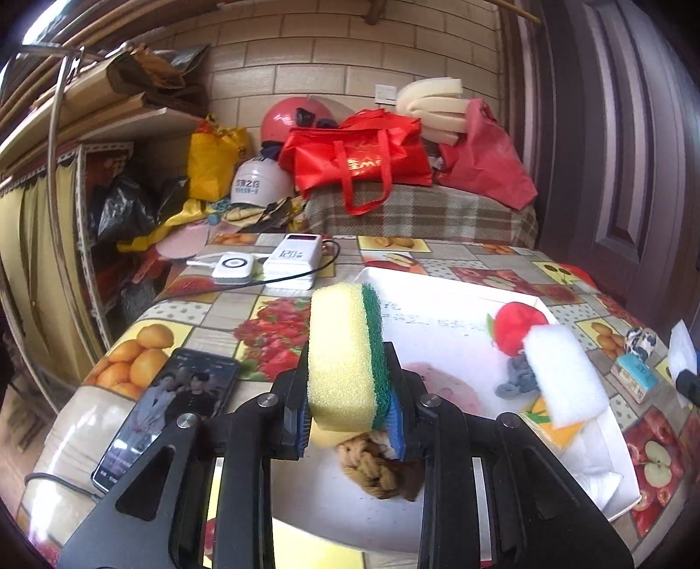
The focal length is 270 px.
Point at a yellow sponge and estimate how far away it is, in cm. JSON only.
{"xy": [341, 380], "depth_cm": 8.7}
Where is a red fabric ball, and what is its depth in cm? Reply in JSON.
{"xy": [514, 321], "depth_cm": 23.5}
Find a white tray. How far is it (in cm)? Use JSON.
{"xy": [433, 321], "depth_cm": 30.9}
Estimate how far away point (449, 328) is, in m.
0.297
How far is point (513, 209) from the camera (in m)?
0.665
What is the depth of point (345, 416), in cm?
8.3
